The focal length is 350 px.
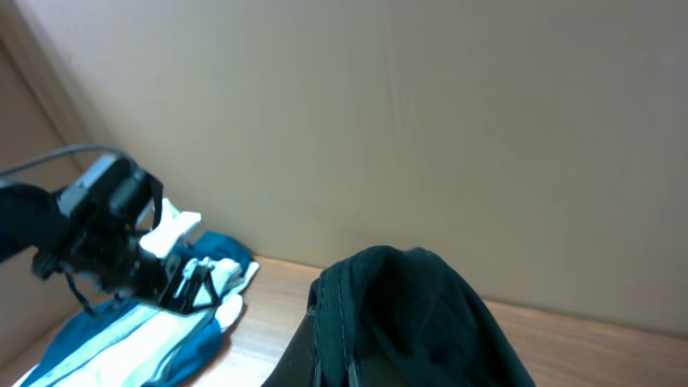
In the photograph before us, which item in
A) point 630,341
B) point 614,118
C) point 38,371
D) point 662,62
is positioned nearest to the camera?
point 662,62

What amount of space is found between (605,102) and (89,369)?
92.8 centimetres

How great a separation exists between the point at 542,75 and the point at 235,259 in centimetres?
74.9

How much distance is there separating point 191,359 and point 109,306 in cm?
27.8

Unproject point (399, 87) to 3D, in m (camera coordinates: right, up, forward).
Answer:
(0.081, 0.144, 0.479)

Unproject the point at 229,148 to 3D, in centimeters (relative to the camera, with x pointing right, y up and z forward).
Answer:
(-22.9, 9.0, 72.0)

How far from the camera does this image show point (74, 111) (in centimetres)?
88.2

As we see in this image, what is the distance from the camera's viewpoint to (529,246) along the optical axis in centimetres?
54.2

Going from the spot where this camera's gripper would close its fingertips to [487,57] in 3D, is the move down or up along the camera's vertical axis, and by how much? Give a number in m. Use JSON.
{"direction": "up", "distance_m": 0.194}

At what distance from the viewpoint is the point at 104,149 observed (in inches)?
35.78

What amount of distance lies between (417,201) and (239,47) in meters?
0.384

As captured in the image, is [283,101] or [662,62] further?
[283,101]

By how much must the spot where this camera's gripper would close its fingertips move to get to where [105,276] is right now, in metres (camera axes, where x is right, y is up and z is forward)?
(-0.247, -0.054, 0.269)

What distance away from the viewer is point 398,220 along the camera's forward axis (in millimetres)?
631

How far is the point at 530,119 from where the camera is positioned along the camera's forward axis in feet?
1.411

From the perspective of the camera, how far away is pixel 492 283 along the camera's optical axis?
0.623 meters

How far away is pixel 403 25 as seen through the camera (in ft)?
1.407

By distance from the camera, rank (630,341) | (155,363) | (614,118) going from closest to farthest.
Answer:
(614,118) < (630,341) < (155,363)

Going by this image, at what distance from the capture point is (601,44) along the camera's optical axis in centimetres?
35.6

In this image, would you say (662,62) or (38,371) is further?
(38,371)

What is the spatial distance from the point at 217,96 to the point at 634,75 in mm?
606

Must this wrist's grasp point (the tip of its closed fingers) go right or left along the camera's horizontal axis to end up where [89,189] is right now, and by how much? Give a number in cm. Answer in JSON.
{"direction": "left", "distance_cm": 25.3}

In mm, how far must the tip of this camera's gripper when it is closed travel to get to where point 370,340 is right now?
25

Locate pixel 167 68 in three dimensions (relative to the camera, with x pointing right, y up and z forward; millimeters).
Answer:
(-328, 235, 656)

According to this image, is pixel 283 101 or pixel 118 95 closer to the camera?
pixel 283 101

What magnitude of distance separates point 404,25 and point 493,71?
0.122 meters

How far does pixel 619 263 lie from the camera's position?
0.493 metres
